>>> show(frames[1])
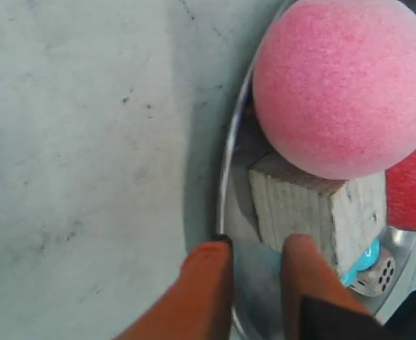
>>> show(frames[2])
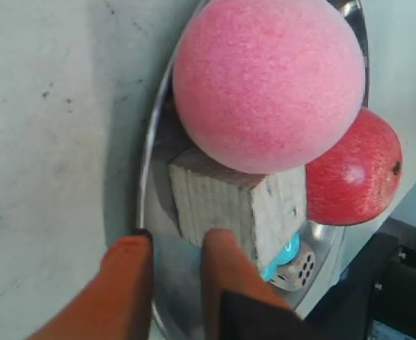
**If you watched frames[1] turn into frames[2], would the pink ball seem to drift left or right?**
Left

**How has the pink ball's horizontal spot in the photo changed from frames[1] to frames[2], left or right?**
Left

